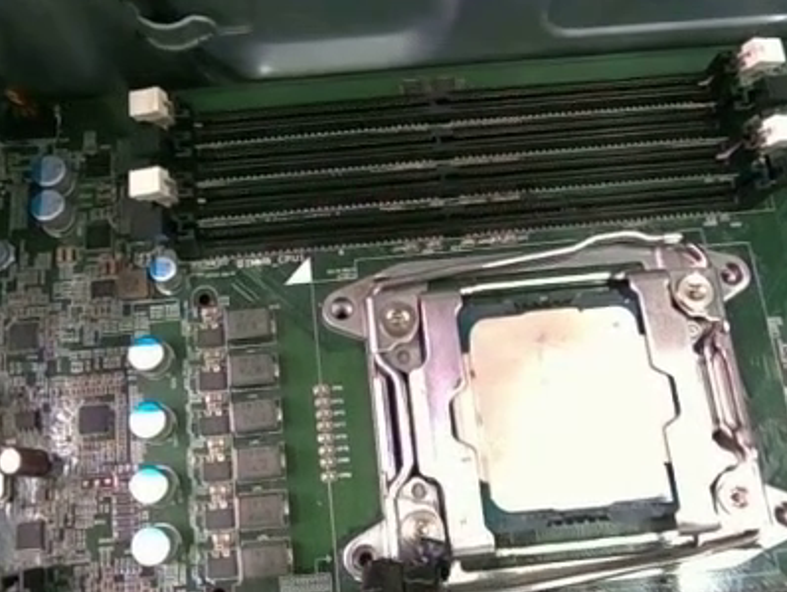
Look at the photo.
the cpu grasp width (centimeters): 4.8
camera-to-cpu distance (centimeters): 17.4
